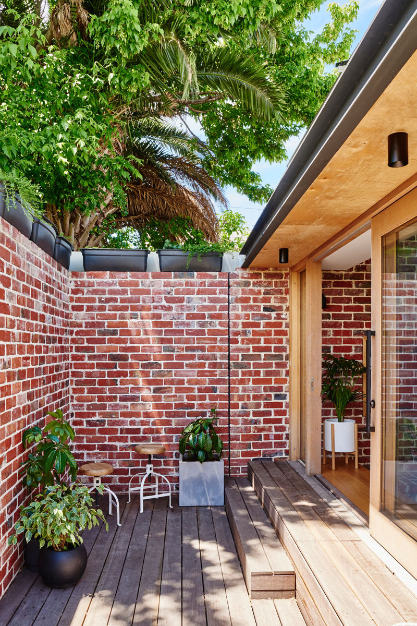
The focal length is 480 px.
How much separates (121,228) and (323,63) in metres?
5.20

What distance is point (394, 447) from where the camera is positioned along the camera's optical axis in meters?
2.69

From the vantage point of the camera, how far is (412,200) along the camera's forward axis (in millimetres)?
2482

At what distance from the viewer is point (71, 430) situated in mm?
3385

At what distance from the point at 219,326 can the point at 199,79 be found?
3.73m

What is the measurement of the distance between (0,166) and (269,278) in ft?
9.01

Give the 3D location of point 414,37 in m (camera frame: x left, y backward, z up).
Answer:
(-0.55, -1.28, 0.74)

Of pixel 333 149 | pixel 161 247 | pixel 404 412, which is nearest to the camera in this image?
pixel 333 149

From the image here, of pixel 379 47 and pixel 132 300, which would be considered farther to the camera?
pixel 132 300

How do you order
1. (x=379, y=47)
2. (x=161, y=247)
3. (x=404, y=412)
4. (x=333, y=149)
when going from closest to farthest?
1. (x=379, y=47)
2. (x=333, y=149)
3. (x=404, y=412)
4. (x=161, y=247)

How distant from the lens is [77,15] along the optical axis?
16.8ft

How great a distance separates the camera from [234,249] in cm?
555

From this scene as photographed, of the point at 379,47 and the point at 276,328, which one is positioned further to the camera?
the point at 276,328

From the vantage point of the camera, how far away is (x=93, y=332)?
4.87 metres

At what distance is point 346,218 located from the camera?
3.20 meters

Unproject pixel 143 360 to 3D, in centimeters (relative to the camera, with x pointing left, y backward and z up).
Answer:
(66, -489, -48)

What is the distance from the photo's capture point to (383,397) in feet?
9.43

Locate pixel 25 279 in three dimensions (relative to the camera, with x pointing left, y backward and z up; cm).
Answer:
(123, -322, 23)

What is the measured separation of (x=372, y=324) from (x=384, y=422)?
61 cm

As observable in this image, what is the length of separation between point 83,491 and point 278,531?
1402mm

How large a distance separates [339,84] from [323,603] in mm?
2299

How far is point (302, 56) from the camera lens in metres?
7.85

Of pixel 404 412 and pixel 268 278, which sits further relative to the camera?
pixel 268 278
